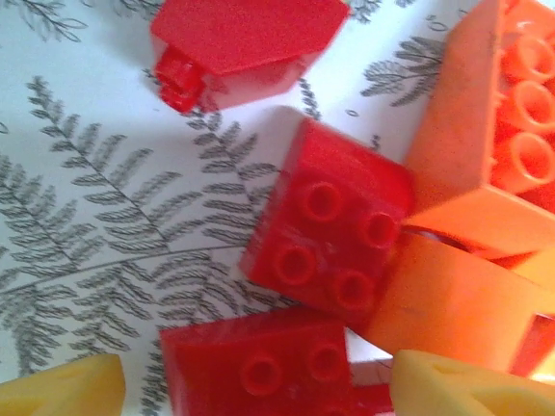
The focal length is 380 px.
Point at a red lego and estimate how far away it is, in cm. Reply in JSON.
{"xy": [260, 382], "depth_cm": 9.1}
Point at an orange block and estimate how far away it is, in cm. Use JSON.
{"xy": [446, 302], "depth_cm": 9.2}
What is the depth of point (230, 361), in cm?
9.0
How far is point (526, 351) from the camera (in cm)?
11.1
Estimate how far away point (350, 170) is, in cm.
9.4
